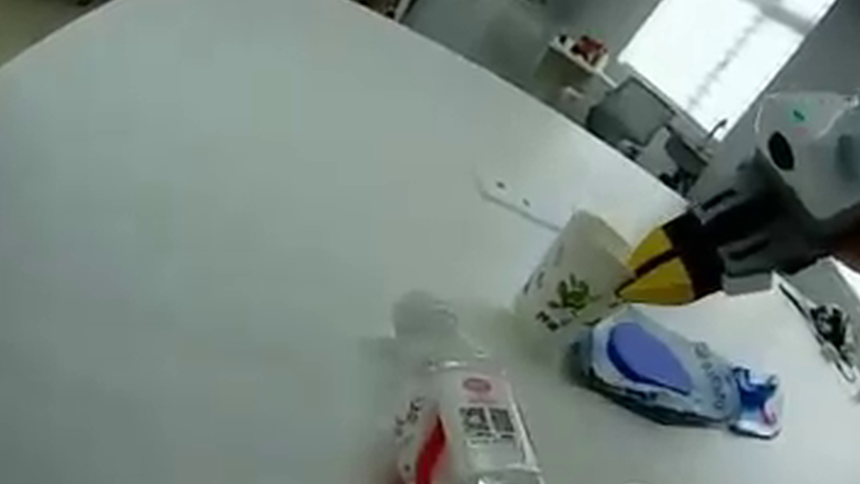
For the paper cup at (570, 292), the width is 2 in.
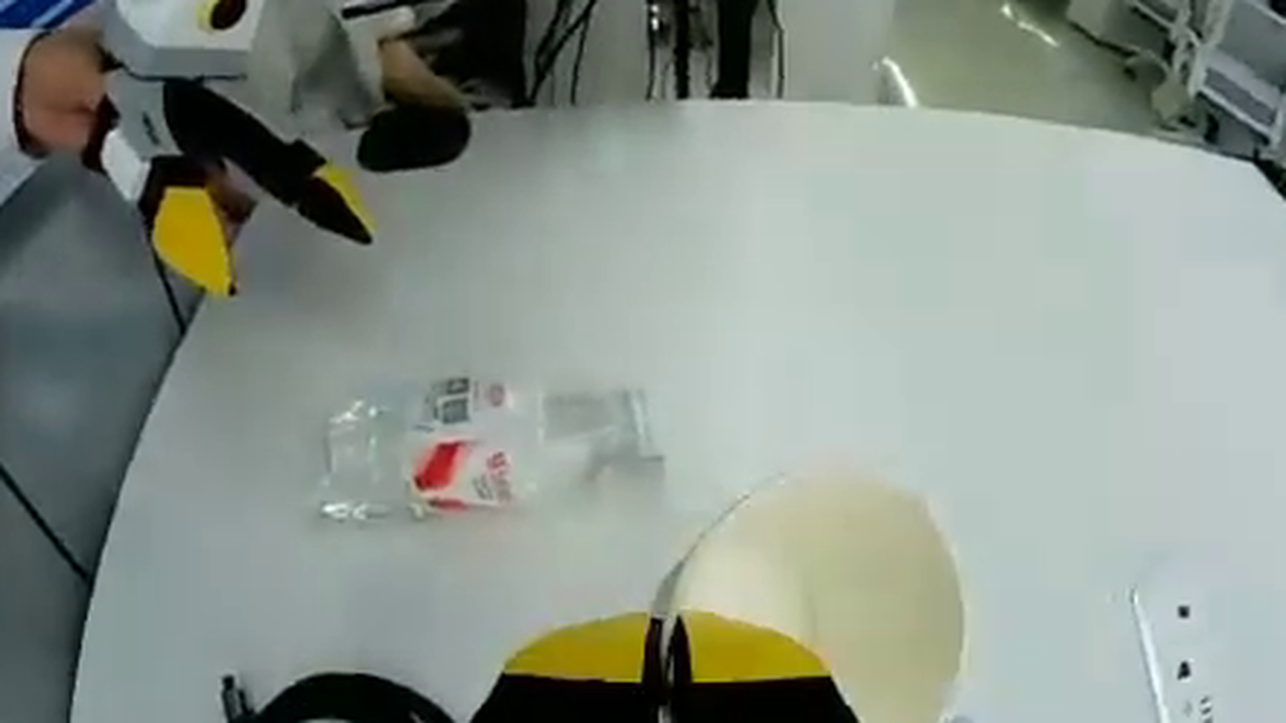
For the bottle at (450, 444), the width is 2 in.
